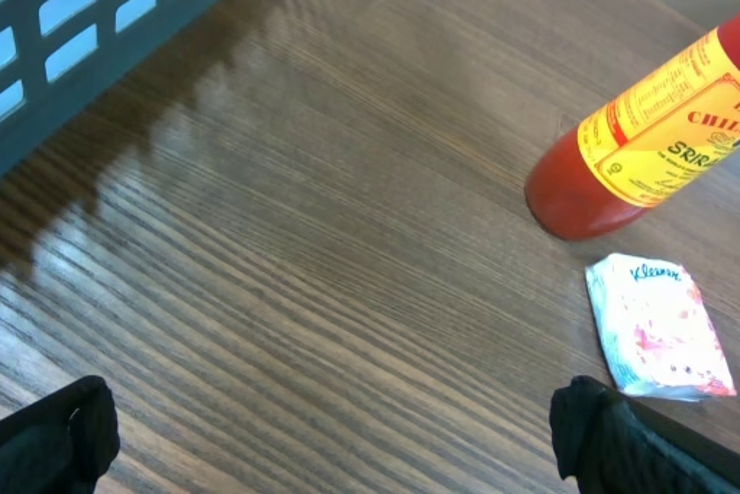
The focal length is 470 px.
the packet separation from fingertips (cm):
21.5
the bottle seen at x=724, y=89 approach depth from fingertips (cm):
12.8
the bottle left-right relation to gripper:
right
